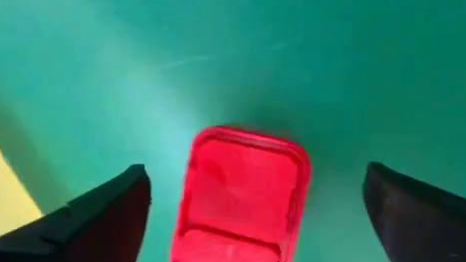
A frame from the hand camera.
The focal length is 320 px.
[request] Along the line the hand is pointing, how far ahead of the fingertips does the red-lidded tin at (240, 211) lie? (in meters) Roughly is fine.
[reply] 0.01m or so.
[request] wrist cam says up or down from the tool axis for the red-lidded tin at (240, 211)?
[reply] Shift down, then it points at the red-lidded tin at (240, 211).
